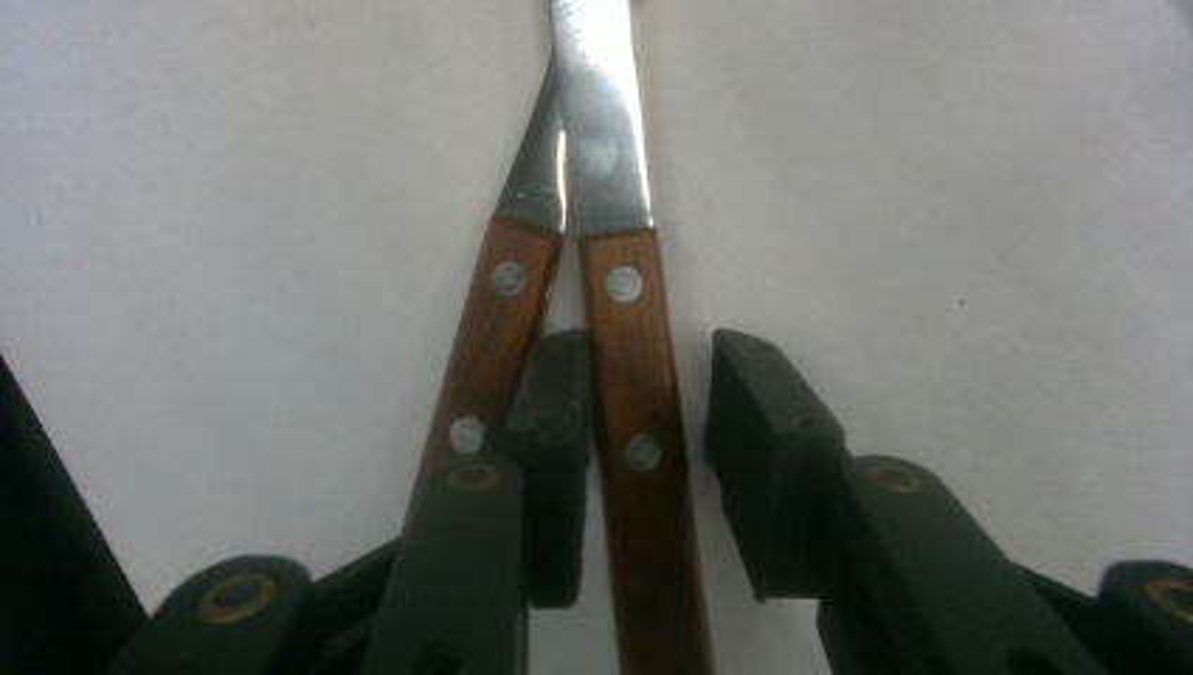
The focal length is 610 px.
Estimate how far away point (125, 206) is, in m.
0.115
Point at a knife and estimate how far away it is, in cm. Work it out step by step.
Location: (659, 614)
Endpoints: (593, 341), (668, 332)
Apparent span = √((668 - 593)² + (341 - 332)²) = 76 px
Actual span ≈ 1.1 cm
Distance = focal length · actual span / apparent span = 610 · 1.1 / 76 = 8.8 cm
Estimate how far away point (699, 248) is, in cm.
11.3
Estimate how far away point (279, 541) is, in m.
0.112
